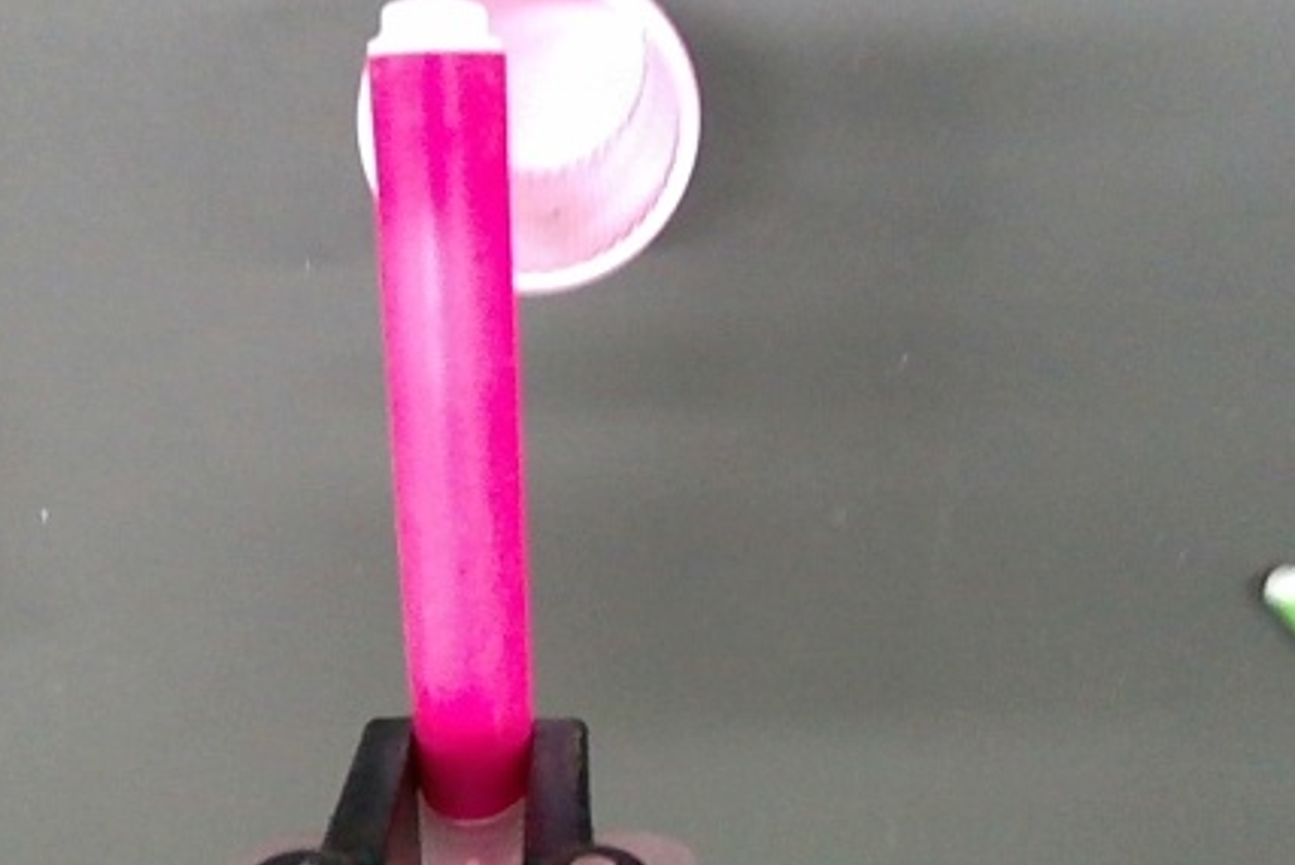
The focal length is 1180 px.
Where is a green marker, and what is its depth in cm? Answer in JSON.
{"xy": [1293, 596], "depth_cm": 49.0}
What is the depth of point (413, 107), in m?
0.128
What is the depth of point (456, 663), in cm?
14.1
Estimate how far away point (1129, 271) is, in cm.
43.4
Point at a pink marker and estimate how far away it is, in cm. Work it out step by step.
Location: (438, 80)
Opposite edges: (388, 410), (516, 405)
Size in the image = sqrt((516 - 388)^2 + (410 - 405)^2) = 128 px
Physical size: about 1.5 cm
Distance = focal length * physical size / size in the image = 1180 * 1.5 / 128 = 13.8 cm
